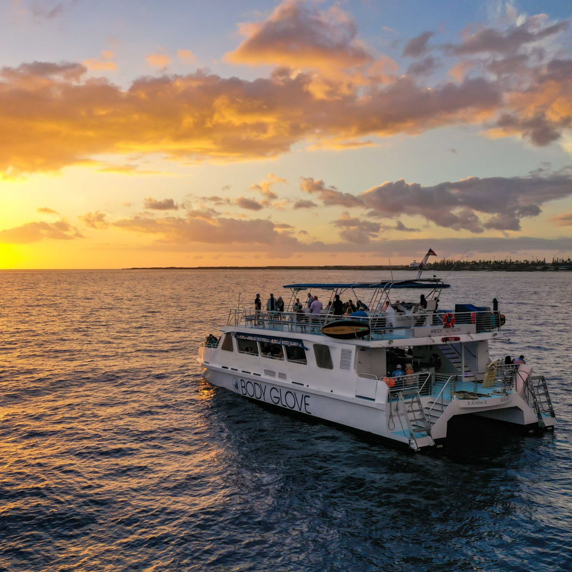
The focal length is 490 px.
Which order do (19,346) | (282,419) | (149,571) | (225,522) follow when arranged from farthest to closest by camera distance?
(19,346) > (282,419) > (225,522) > (149,571)

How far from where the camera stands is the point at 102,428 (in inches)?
818

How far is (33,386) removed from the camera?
27.9 metres

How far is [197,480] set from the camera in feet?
51.4

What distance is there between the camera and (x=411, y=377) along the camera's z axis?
18203 millimetres

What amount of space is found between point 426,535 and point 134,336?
39.0 metres

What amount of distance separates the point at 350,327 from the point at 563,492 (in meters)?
8.55

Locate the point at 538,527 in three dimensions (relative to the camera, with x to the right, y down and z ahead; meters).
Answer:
(6.61, 6.30, 12.70)

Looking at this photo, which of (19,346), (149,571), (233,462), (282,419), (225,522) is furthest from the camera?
(19,346)

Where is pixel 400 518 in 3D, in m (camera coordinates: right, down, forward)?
(3.07, 6.27, 13.09)

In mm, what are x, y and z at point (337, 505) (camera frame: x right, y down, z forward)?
(1482, 6268, 13867)

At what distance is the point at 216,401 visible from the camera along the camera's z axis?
2473 centimetres

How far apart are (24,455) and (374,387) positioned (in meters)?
13.2

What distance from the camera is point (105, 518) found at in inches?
526

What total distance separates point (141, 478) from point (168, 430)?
4619mm

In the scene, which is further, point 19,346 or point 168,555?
point 19,346

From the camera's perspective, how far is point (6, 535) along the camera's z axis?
41.8 feet

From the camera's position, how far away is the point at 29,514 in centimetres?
1374

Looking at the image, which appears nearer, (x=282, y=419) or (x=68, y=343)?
(x=282, y=419)

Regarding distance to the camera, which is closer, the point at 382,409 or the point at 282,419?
the point at 382,409

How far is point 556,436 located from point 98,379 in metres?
24.6

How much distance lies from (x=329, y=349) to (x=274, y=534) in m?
8.96

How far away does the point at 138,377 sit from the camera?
30.0m
